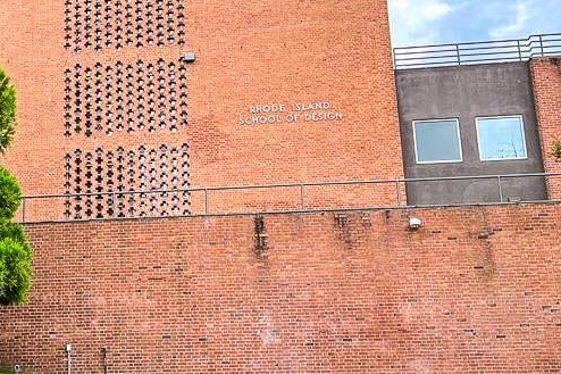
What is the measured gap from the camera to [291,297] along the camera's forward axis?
16.1m

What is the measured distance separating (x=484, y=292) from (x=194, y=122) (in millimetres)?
7433

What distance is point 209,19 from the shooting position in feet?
68.8

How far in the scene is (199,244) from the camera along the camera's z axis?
1627cm

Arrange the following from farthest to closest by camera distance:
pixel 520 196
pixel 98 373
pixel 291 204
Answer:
1. pixel 520 196
2. pixel 291 204
3. pixel 98 373

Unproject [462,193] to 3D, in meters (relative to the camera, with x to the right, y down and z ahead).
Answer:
(3.99, 0.12, 21.88)

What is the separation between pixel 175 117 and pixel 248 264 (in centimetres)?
546

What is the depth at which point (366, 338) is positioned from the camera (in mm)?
16027

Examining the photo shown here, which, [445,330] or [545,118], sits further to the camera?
[545,118]

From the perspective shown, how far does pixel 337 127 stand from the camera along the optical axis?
2020cm

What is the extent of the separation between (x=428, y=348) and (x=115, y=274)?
5304 millimetres

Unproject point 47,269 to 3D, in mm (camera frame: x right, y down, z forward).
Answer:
(-4074, 1465, 16173)

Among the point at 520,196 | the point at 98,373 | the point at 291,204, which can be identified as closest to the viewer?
the point at 98,373

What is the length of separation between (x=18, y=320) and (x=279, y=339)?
4479 mm

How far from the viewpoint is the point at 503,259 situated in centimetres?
1619

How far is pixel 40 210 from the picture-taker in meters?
20.3

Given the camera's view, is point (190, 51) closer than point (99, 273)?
No

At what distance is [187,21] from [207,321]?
25.6 feet

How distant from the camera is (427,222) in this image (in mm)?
16361

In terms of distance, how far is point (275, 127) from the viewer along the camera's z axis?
20360 millimetres

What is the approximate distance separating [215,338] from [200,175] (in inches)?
205

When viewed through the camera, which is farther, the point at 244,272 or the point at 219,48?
the point at 219,48

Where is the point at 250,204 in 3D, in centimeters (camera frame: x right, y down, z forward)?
(-65, 35, 1999)
